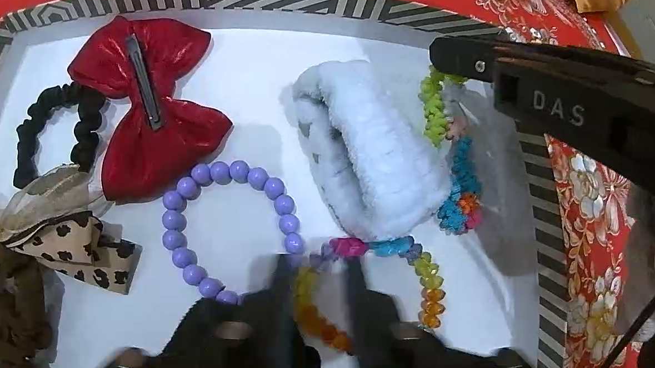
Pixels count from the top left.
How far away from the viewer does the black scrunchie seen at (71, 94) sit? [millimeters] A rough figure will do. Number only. 148
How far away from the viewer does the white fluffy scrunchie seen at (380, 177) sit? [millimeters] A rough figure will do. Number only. 131
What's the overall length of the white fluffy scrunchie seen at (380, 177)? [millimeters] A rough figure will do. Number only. 81
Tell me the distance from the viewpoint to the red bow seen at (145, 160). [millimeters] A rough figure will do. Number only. 144
